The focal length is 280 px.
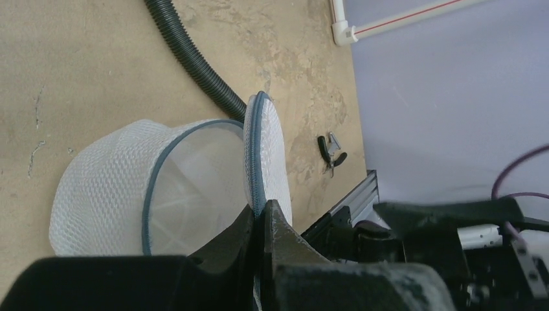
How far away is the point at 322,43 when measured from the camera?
57.2cm

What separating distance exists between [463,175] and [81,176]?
718mm

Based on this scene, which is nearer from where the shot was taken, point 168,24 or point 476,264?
point 476,264

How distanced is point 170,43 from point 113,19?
0.180 feet

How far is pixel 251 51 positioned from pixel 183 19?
0.369 feet

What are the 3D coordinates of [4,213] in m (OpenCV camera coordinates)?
(-0.203, 0.041, 0.204)

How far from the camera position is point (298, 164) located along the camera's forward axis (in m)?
0.499

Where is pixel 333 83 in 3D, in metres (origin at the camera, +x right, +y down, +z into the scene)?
(0.119, -0.162, 0.607)

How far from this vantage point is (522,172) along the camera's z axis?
0.570m

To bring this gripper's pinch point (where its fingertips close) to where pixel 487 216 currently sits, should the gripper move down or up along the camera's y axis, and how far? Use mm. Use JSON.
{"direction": "down", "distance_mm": 24}

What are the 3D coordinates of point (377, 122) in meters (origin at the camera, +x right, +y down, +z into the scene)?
(0.258, -0.094, 0.724)

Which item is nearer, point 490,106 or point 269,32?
point 269,32

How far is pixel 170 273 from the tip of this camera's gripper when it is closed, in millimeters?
115

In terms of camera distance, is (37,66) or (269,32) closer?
(37,66)

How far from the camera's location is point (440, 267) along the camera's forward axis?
24.5cm

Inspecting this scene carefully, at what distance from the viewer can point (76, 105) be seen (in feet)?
0.784

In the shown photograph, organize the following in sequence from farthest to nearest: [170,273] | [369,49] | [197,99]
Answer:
[369,49] > [197,99] > [170,273]

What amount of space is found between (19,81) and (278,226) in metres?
0.241

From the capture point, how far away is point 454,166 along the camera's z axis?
2.111 ft

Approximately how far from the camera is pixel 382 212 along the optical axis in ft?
0.775

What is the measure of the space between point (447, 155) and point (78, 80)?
703 mm

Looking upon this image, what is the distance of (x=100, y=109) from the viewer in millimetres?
254

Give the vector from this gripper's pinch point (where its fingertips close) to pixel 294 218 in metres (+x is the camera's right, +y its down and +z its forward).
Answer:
(0.035, 0.080, 0.341)

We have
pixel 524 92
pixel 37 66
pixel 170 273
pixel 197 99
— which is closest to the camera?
pixel 170 273

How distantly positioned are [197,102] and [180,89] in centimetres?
2.7

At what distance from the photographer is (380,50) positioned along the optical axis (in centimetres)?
67.5

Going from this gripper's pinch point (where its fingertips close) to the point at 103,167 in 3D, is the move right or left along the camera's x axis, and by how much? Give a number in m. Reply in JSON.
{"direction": "left", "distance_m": 0.134}
